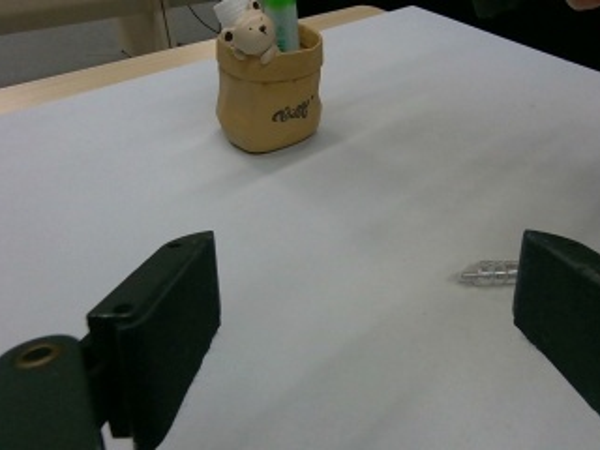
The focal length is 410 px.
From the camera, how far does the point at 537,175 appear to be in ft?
1.037

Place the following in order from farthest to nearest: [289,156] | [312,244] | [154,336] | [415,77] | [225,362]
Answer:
[415,77] > [289,156] > [312,244] > [225,362] > [154,336]

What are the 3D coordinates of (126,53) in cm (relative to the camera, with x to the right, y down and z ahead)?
(-84.2, -84.0, 206.2)

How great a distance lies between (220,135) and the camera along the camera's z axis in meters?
0.344

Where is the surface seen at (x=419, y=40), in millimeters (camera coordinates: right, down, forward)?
(158, -244, 524)

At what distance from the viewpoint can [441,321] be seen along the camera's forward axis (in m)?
0.217

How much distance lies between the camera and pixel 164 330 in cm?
6.9

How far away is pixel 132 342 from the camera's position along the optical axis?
0.207 ft

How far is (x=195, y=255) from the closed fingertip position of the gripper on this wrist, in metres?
0.051

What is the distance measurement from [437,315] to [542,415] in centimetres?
6.7

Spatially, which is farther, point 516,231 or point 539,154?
point 539,154

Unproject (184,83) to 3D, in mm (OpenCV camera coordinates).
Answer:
(-112, -139, 410)

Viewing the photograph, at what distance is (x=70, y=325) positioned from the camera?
0.215m

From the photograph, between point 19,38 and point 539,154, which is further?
point 19,38

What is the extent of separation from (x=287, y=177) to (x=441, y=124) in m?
0.164

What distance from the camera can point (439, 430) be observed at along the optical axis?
0.177 metres

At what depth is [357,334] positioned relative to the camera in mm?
212

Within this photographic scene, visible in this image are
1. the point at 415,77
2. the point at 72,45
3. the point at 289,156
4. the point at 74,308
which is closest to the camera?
the point at 74,308

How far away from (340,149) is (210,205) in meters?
0.118

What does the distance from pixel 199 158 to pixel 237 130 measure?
37 millimetres

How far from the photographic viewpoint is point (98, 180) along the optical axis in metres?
0.299

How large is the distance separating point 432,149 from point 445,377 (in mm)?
206

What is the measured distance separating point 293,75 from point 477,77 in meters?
0.263

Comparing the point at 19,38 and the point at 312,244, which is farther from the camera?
the point at 19,38

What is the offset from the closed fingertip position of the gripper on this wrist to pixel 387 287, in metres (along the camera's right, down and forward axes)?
(0.032, 0.029, 0.122)

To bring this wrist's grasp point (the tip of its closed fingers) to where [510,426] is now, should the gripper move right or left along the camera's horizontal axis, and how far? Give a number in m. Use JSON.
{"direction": "right", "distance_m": 0.077}

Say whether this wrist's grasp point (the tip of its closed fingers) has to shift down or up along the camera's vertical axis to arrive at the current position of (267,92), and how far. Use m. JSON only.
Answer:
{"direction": "up", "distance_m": 0.101}
